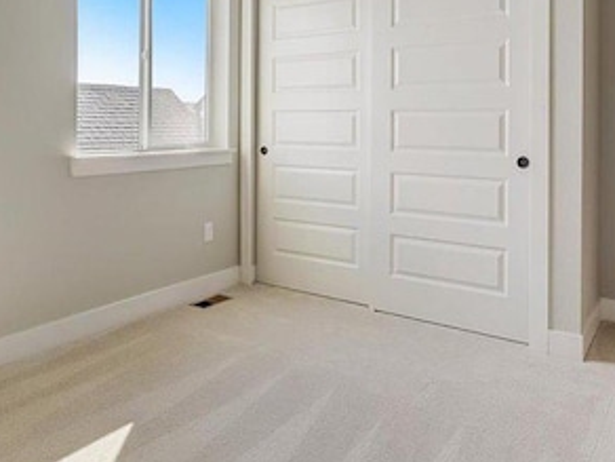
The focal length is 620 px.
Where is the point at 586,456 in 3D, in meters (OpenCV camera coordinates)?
(0.95, 0.75, 2.35)

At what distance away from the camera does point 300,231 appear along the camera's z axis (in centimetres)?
428

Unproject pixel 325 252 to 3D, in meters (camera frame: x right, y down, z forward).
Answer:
(0.10, 0.12, 4.19)

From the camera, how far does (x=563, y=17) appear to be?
3105 millimetres

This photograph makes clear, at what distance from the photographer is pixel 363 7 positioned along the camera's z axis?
148 inches

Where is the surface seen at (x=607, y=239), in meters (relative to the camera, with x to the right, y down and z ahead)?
(1.78, 0.02, 3.90)

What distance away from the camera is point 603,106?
12.4 ft

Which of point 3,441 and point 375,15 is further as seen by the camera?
point 375,15

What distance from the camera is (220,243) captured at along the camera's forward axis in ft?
14.1

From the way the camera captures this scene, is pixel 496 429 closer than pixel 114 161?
Yes

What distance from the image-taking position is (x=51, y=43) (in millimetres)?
2935

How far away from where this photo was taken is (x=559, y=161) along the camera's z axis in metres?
3.24

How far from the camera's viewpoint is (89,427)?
2.40m

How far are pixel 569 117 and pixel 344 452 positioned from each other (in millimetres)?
1991

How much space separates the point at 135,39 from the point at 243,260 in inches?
68.5

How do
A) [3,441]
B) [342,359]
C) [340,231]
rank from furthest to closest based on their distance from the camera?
[340,231] > [342,359] > [3,441]

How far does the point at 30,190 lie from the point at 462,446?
221 centimetres

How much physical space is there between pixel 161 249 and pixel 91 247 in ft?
1.77

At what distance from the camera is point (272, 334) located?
3.49m

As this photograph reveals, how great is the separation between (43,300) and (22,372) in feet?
1.25

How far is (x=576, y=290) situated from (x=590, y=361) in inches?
13.6

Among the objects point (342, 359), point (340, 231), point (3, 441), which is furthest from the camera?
point (340, 231)

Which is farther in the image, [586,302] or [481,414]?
[586,302]
